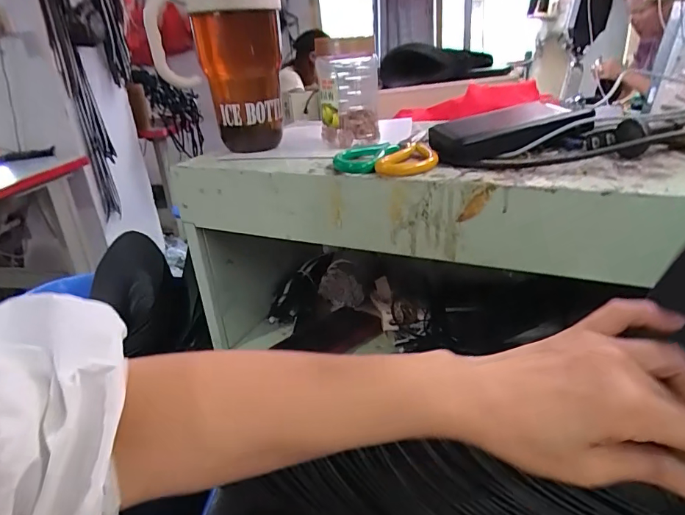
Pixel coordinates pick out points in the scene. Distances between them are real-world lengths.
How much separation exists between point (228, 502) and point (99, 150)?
2060mm

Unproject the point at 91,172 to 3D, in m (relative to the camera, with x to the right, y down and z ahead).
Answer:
(-1.159, -0.392, 2.102)

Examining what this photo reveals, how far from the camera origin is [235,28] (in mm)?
499

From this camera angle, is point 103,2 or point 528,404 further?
point 103,2

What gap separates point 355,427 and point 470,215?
0.742ft

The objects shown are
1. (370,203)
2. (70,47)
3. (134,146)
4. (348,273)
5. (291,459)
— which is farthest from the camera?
(134,146)

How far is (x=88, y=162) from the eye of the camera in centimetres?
207.6

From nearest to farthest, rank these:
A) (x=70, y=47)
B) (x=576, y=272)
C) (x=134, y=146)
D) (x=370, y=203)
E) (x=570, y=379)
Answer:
(x=570, y=379) < (x=576, y=272) < (x=370, y=203) < (x=70, y=47) < (x=134, y=146)

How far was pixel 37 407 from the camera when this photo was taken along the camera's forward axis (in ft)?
0.706

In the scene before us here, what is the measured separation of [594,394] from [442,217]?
222mm

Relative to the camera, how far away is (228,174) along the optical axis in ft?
1.629

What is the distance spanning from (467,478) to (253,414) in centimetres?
17.3

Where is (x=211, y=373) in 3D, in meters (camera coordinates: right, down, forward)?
(-0.076, 0.067, 0.263)

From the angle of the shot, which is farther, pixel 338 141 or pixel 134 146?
pixel 134 146

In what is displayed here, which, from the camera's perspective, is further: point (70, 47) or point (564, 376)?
point (70, 47)

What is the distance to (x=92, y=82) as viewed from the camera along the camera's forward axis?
6.666 ft

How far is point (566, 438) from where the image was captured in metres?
0.218

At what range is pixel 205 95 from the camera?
267.6 cm

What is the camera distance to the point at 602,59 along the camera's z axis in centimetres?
243.2

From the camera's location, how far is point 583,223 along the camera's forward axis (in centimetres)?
36.3

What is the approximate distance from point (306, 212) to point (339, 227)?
1.59 inches

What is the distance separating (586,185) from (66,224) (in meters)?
2.277

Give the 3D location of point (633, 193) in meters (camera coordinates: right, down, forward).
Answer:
(0.217, -0.047, 0.340)
